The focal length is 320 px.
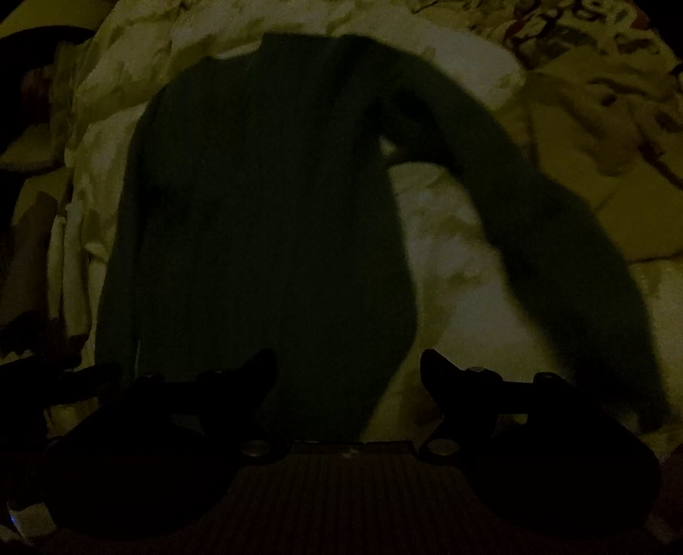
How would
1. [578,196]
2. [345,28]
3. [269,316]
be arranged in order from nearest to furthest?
1. [578,196]
2. [269,316]
3. [345,28]

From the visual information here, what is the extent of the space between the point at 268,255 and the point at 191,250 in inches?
3.49

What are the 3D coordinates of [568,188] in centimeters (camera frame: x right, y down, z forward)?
(15.2, -6.7, 17.9)

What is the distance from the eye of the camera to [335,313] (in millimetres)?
217

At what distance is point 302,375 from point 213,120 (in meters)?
0.26

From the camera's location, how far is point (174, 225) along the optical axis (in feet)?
0.91

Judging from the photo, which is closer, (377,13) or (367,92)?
(367,92)

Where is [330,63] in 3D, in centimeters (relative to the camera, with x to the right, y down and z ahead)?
(-2.1, -21.1, 25.3)

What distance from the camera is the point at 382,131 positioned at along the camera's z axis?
0.798ft

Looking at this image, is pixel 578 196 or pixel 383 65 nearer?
pixel 578 196

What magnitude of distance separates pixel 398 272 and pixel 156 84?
0.47 metres

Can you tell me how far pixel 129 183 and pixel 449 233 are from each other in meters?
0.35

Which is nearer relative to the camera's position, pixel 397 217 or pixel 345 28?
pixel 397 217

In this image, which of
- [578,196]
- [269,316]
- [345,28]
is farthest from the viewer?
[345,28]

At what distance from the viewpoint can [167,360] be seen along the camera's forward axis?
0.846 ft

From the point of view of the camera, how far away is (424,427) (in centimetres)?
19.4

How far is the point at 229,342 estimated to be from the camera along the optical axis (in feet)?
0.78

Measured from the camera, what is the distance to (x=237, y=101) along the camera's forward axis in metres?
0.27

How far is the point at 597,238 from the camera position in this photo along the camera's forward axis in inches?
5.81

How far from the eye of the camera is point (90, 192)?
0.33m

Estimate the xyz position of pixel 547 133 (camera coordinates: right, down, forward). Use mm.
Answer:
(155, -119, 197)

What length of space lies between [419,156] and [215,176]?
180 mm

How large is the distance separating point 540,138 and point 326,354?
234mm
